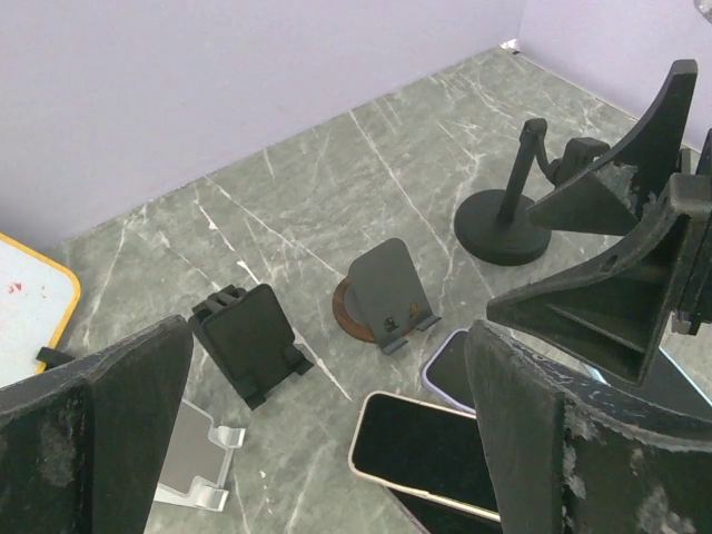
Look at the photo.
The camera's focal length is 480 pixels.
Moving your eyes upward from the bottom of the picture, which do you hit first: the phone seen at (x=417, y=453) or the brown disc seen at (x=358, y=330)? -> The phone.
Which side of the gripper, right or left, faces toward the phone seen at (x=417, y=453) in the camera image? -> Right.
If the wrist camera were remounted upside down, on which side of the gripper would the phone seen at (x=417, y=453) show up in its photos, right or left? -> Left.
